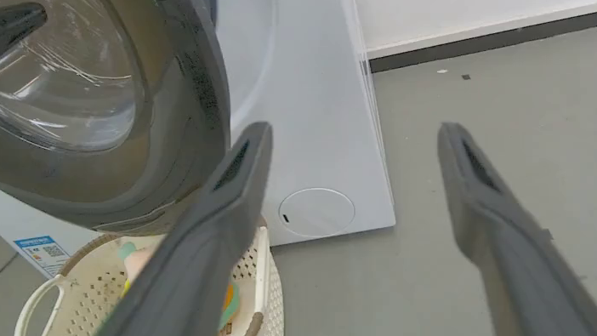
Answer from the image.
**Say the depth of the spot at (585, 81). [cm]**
The depth of the spot at (585, 81) is 79.9 cm.

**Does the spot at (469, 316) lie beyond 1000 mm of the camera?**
no

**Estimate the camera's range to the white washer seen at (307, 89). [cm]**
Relative to the camera, the white washer seen at (307, 89) sits at a depth of 49.6 cm.

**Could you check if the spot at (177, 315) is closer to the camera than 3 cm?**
no

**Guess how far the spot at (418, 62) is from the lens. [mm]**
The camera sees the spot at (418, 62) at a depth of 1010 mm.

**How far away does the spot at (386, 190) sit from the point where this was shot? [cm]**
The estimated depth of the spot at (386, 190) from the camera is 60.9 cm.

